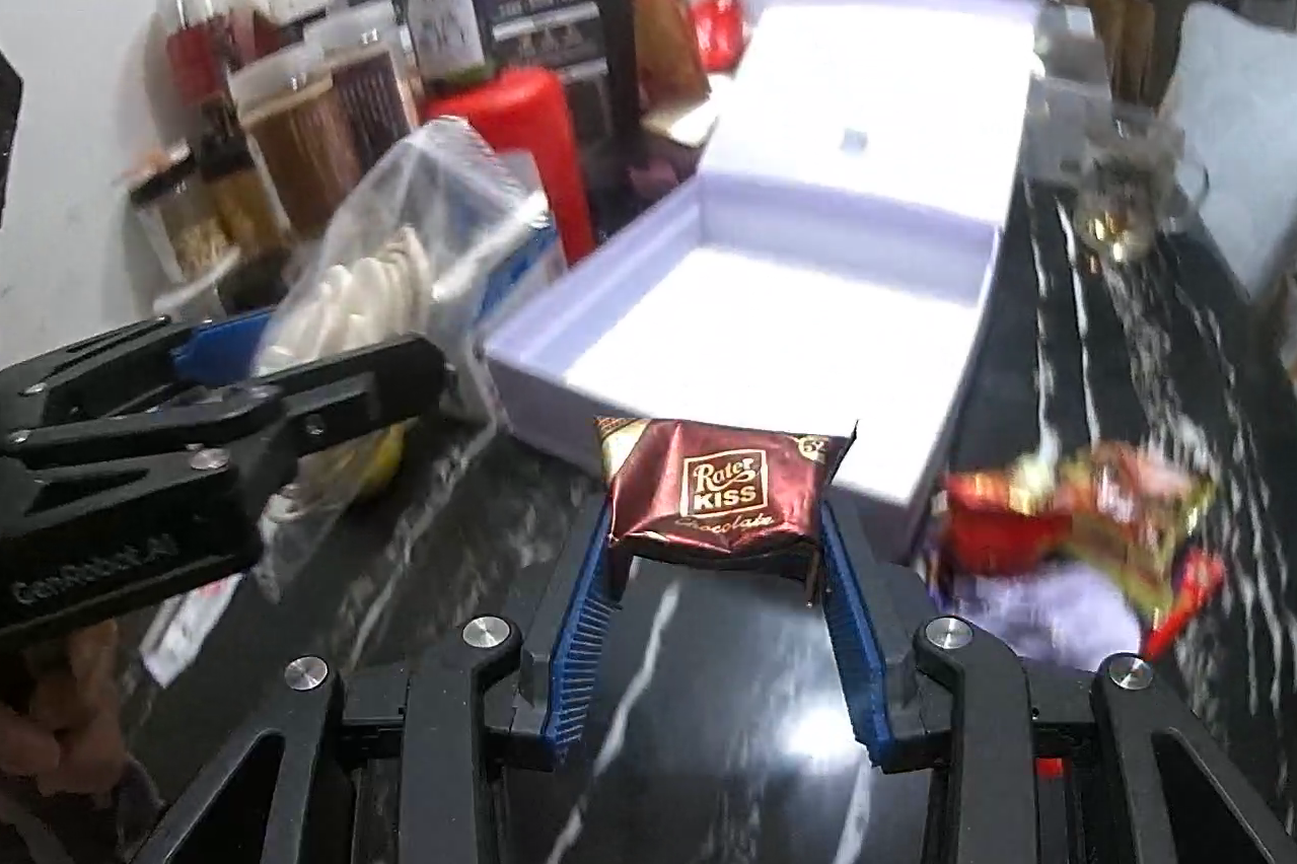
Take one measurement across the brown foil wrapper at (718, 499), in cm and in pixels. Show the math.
True span ≈ 4.0 cm
Edges: (610, 507), (822, 493)
Apparent span = √((822 − 610)² + (507 − 493)²) = 212 px
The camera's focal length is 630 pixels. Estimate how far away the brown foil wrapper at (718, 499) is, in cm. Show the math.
Distance from the camera = focal length × true span / apparent span = 630 × 4.0 / 212 = 11.9 cm
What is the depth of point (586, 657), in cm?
8.4
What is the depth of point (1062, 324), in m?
0.370
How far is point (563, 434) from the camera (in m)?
0.305
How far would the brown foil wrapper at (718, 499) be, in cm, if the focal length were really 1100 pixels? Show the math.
Distance from the camera = focal length × true span / apparent span = 1100 × 4.0 / 212 = 20.8 cm
